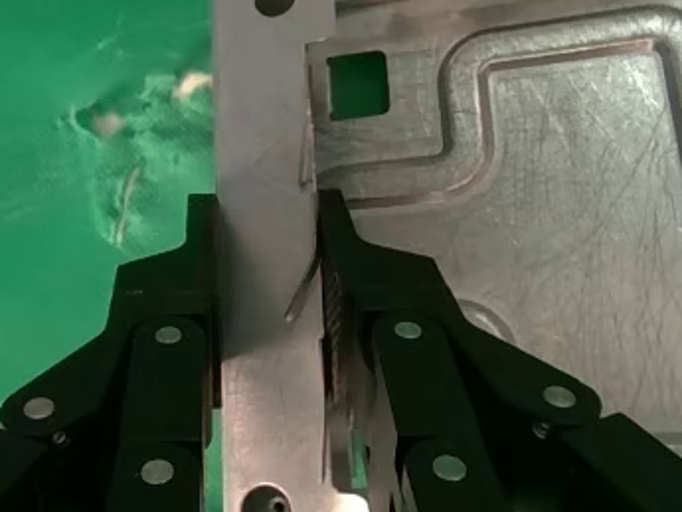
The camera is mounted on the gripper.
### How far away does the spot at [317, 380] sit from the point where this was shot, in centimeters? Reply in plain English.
The camera is separated from the spot at [317, 380] by 14.9cm.

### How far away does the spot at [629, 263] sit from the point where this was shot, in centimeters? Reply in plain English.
The camera is separated from the spot at [629, 263] by 17.6cm.

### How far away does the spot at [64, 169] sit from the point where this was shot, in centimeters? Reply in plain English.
The camera is separated from the spot at [64, 169] by 20.1cm.

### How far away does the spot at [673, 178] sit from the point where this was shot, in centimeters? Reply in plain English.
The camera is separated from the spot at [673, 178] by 17.6cm.

